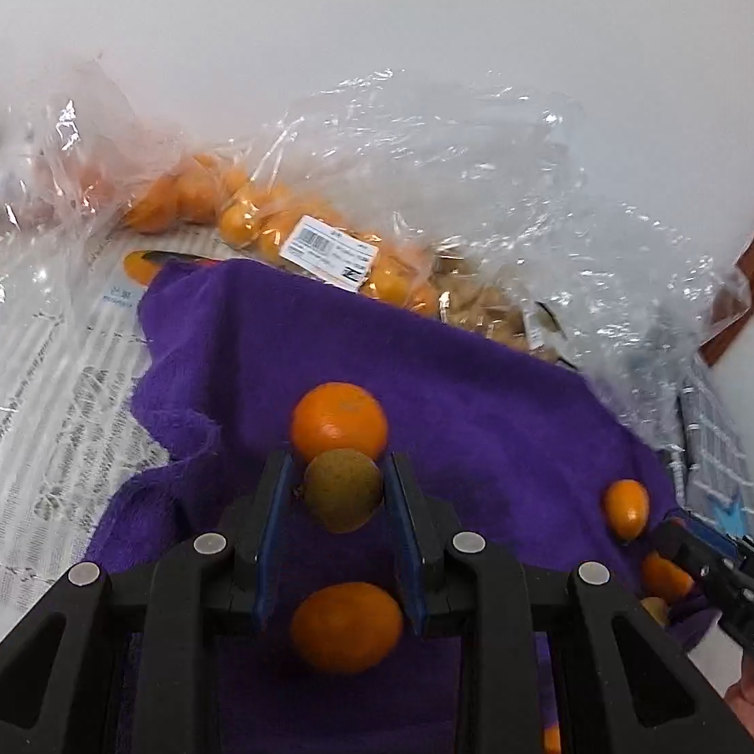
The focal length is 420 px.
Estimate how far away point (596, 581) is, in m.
0.062
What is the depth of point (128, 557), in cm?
9.1
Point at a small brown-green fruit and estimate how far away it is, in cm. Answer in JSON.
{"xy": [342, 489], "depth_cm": 11.4}
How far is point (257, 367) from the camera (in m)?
0.194
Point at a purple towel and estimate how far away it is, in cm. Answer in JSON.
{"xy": [453, 388], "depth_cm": 25.2}
